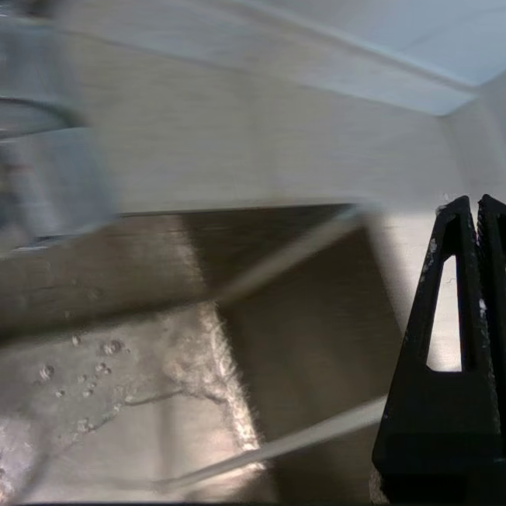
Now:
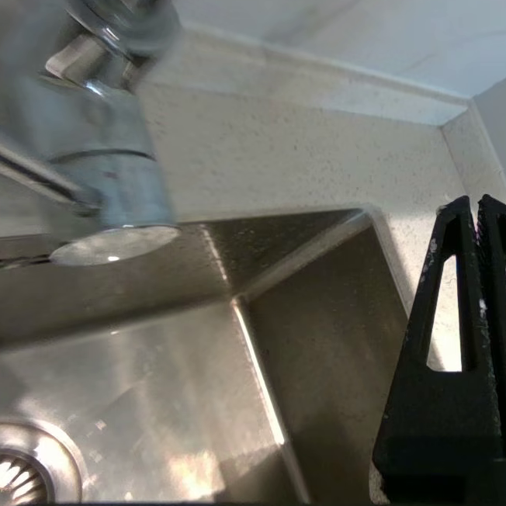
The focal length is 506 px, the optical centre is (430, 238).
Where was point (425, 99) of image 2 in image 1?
[428, 83]
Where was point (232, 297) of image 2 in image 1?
[202, 303]
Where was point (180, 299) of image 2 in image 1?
[141, 304]
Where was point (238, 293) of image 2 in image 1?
[210, 299]
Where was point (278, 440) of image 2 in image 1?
[257, 467]
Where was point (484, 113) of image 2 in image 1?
[492, 104]
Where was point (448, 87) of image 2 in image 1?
[453, 70]
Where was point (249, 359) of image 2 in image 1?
[223, 375]
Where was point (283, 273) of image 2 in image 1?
[262, 276]
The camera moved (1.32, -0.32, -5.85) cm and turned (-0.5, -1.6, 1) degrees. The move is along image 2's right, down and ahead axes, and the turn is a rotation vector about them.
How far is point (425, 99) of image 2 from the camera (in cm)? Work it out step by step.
Match in image 1: (428, 83)
Lens distortion: small
Without the rotation = (428, 83) rotated by (0.5, 1.6, -1) degrees = (439, 78)
Disparity in y = 78 - 99 = -21 px
Pixels from centre = 78 - 238 = -160 px
Depth = (focal length · move down - pixels from centre · move ahead) / disparity = (506 · (-0.32) - (-160) · (-5.85)) / (-21) = (-161.92 - 936) / (-21) = -1097.92 / (-21) = 52.3 cm
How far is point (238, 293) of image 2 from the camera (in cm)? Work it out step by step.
Match in image 1: (210, 299)
Lens distortion: small
Without the rotation = (210, 299) rotated by (0.5, 1.6, -1) degrees = (228, 298)
Disparity in x = 228 - 238 = -10 px
Pixels from centre = 228 - 430 = -202 px
Depth = (focal length · move right - pixels from centre · move ahead) / disparity = (506 · 1.32 - (-202) · (-5.85)) / (-10) = (667.92 - 1181.7) / (-10) = -513.78 / (-10) = 51.4 cm
